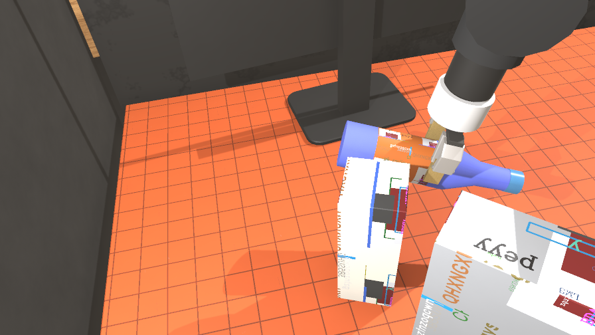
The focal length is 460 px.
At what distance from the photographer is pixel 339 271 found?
1.880 feet

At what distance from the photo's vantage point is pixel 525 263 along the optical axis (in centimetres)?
30.9

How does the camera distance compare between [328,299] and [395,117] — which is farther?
[395,117]

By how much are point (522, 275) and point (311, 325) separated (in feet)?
1.136

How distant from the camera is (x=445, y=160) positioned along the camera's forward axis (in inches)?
19.89

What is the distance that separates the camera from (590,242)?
31.7cm

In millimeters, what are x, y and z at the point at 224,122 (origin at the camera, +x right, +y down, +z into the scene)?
(-145, -89, 904)

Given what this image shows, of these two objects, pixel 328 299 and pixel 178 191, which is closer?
pixel 328 299

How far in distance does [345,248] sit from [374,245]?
0.115 ft

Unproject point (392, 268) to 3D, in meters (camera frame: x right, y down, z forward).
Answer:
(0.113, 0.120, 0.543)

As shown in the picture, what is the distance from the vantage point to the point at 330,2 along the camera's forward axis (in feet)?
2.433

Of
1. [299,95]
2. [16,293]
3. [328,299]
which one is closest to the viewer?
[16,293]

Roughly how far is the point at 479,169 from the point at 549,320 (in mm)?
283

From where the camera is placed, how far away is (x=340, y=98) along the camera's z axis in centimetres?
85.8

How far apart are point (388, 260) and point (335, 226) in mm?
179

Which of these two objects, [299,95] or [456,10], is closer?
[456,10]

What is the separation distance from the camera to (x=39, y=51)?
2.136 ft

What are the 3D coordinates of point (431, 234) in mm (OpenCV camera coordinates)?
(201, 100, 684)

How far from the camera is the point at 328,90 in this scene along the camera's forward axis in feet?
3.086

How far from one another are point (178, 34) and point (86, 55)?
271mm

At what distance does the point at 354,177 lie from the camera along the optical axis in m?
0.507

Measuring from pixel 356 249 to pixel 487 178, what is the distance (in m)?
0.191

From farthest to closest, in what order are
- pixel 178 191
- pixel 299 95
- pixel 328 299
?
pixel 299 95
pixel 178 191
pixel 328 299
